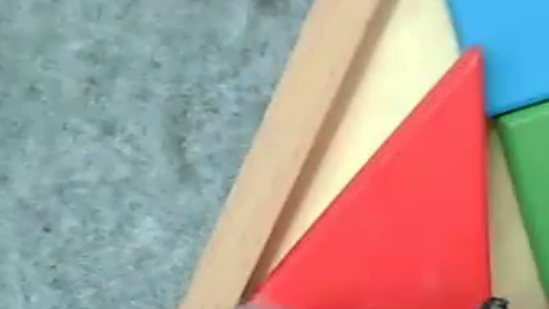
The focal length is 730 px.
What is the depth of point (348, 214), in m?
0.117
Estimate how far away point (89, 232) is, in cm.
14.7
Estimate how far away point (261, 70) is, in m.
0.133
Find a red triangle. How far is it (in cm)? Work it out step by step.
Position in the image: (381, 290)
Edges: (294, 248), (490, 272)
Size in pixels = √((490 − 294)² + (272 − 248)²) = 197 px
True size ≈ 3.2 cm
Distance from the camera = focal length × true size ÷ size in pixels = 730 × 3.2 ÷ 197 = 11.9 cm
